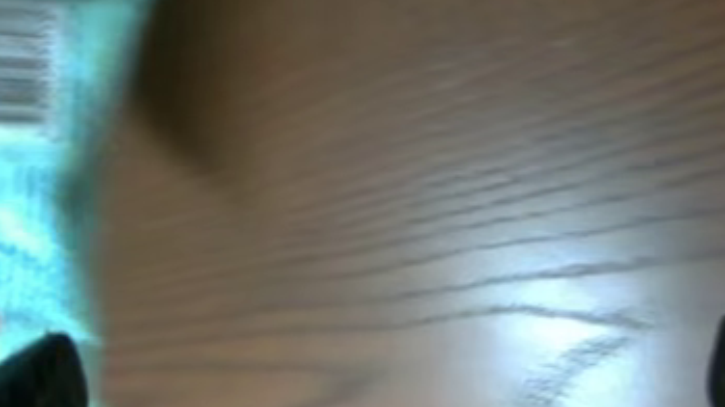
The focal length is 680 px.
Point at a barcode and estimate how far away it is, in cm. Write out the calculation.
Location: (17, 25)
Edges: (13, 128), (20, 2)
Span in pixels = √((20 − 13)² + (128 − 2)²) = 126 px
Actual span ≈ 2.4 cm
Distance from the camera = focal length × actual span / span in pixels = 680 × 2.4 / 126 = 13.0 cm
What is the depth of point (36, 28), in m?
0.126
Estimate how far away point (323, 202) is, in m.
0.218
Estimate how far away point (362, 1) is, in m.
0.197
